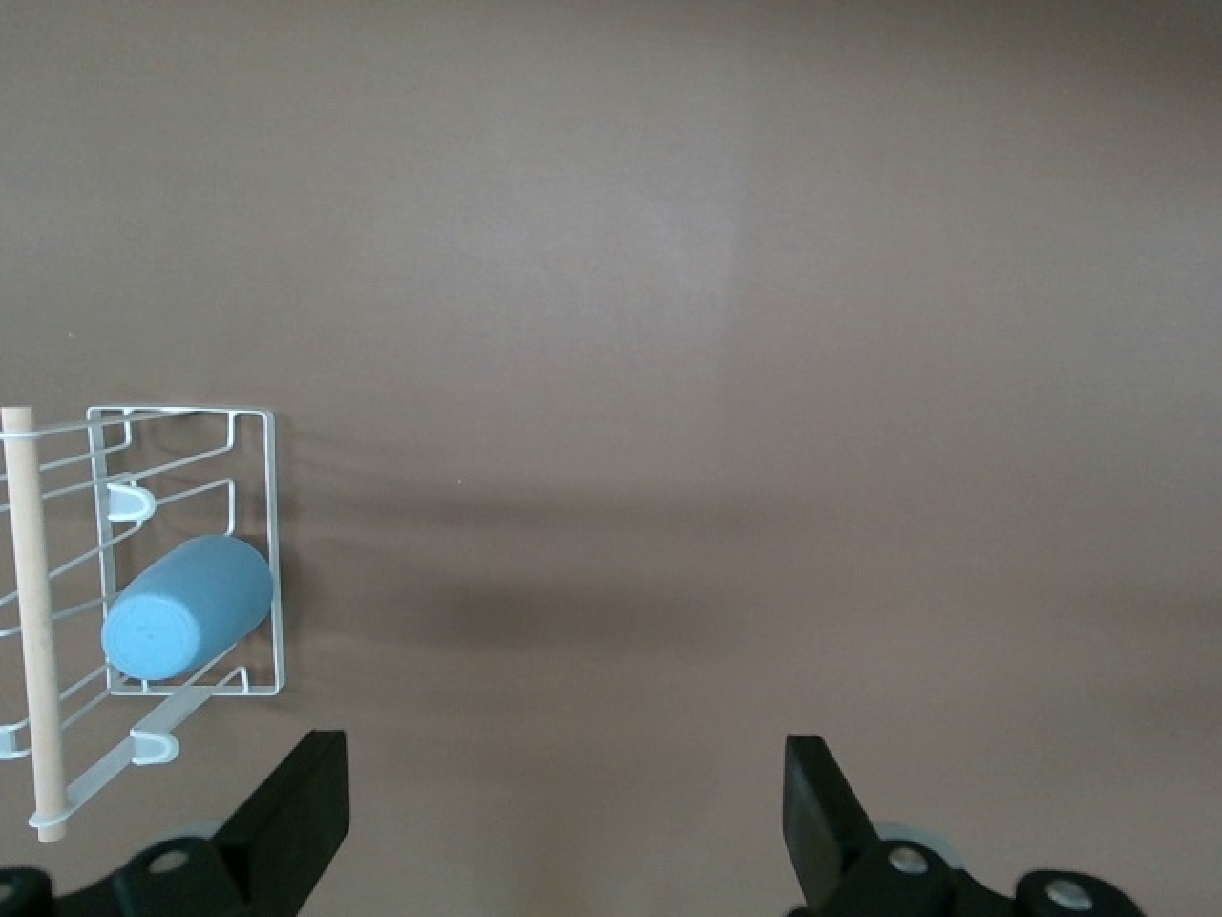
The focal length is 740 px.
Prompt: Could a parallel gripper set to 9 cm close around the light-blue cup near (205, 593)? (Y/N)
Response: Y

